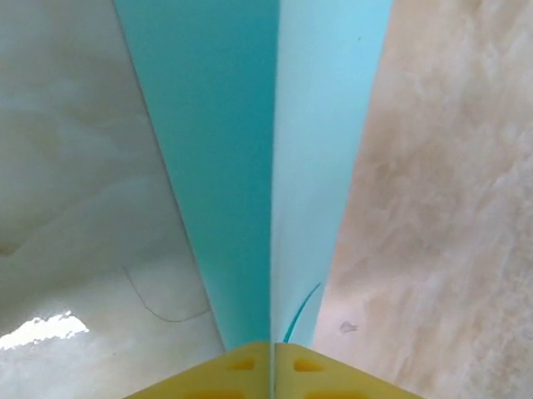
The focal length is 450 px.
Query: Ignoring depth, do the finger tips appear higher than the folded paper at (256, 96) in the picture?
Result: No.
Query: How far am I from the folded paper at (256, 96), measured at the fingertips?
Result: Estimated at 6.8 cm.
